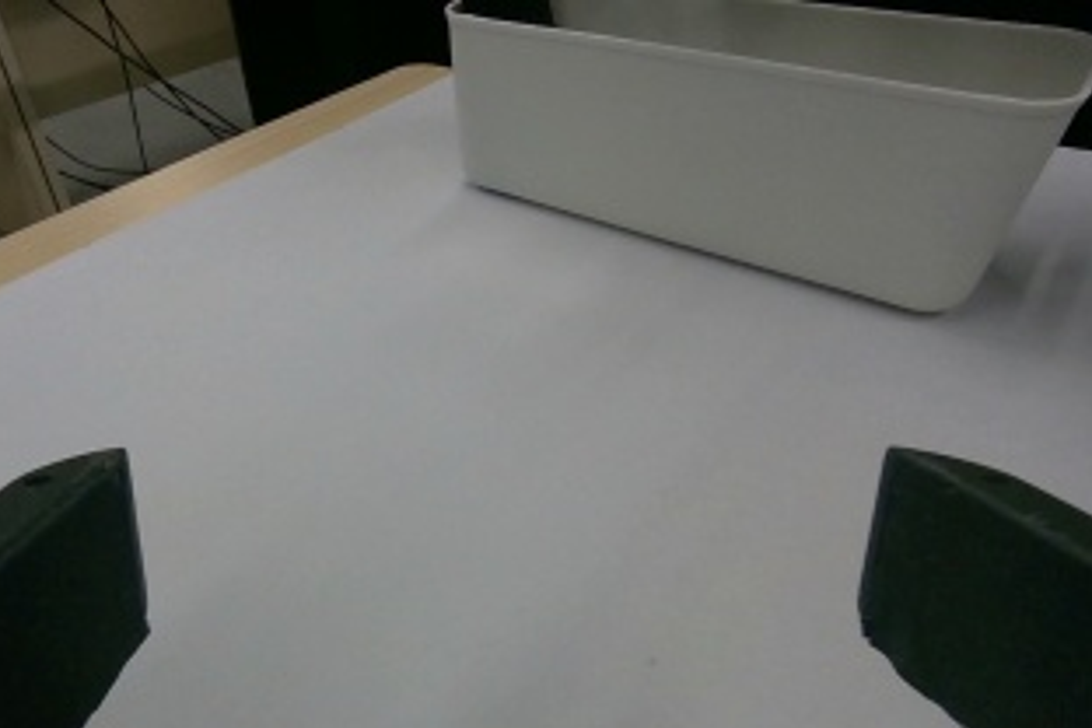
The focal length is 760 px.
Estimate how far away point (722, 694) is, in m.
0.21
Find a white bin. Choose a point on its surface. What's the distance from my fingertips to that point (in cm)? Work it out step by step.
Where the fingertips would meet: pixel (509, 463), depth ≈ 11.2 cm
White bin: pixel (820, 141), depth ≈ 31.4 cm
Ahead = object depth - fingertip depth = 31.4 - 11.2 = 20.2 cm
Right of the fingertips ≈ 14.9 cm
Down from the fingertips ≈ -12.2 cm
Straight-line distance = √(ahead² + right² + down²) = √(20.2² + 14.9² + (-12.2)²) = 27.9 cm
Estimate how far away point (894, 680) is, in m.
0.21
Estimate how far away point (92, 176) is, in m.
1.79
